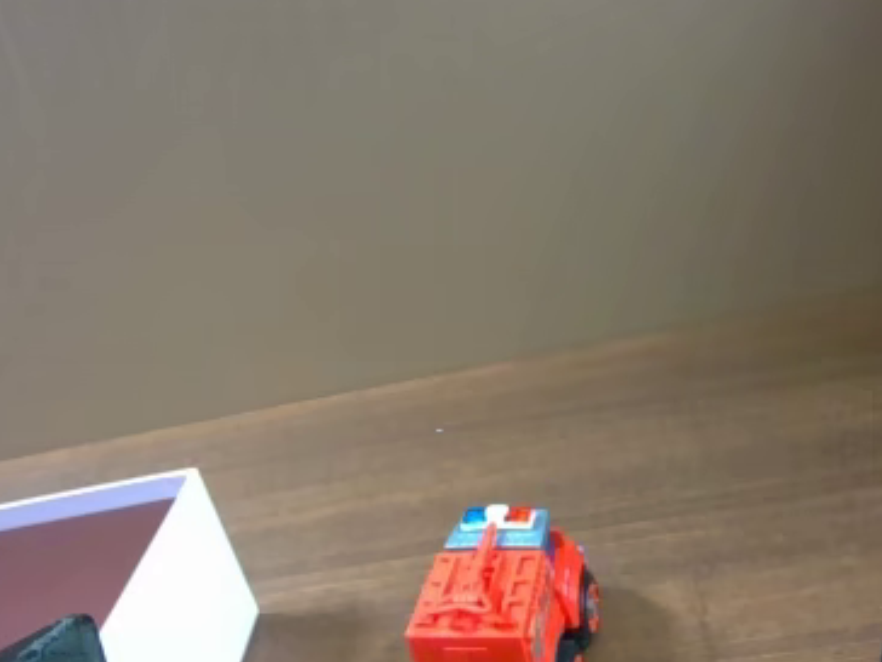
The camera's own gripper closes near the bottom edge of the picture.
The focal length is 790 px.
**Question:** How far is the red toy truck from the end of the gripper fingers in centimeters? Leave out the unit.
**Answer:** 19.1

